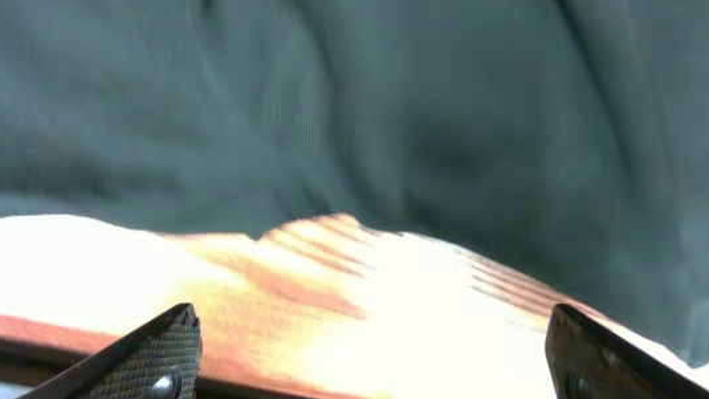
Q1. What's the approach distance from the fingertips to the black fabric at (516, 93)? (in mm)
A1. Roughly 129 millimeters.

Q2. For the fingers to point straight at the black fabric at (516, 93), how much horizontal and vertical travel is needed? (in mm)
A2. 66 millimeters right and 17 millimeters up.

